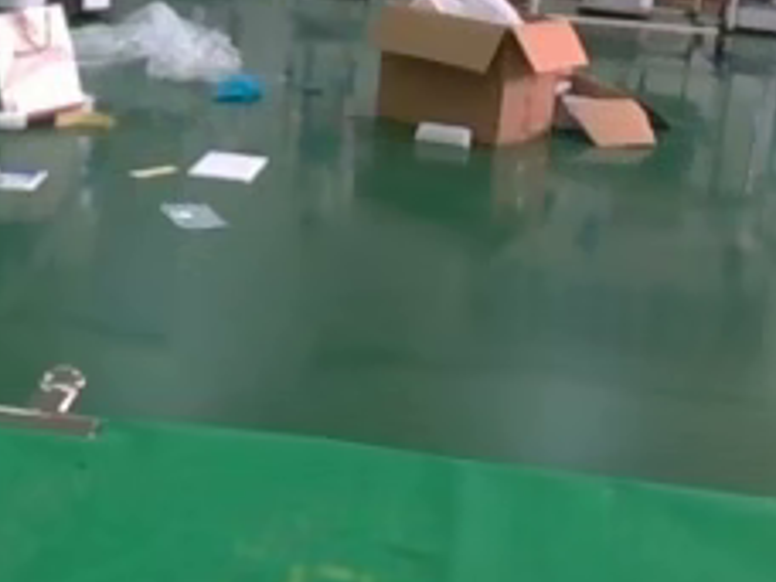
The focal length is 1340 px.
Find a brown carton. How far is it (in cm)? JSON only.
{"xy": [454, 69], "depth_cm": 419.5}
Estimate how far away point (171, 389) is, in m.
2.522
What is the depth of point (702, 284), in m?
3.548
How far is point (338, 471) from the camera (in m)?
0.748
